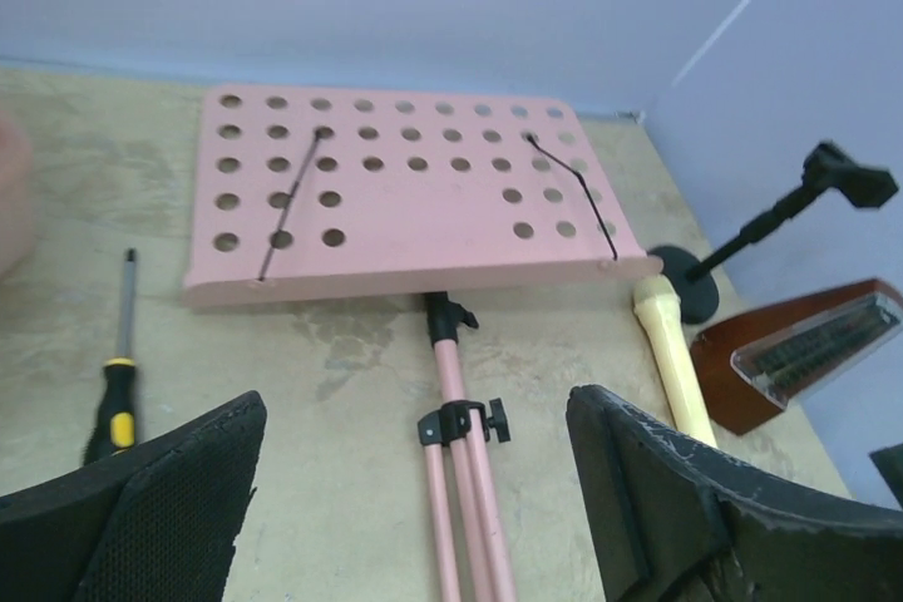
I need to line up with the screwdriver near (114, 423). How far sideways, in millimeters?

left: 208 millimeters

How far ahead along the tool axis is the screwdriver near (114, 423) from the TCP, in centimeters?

9 centimeters

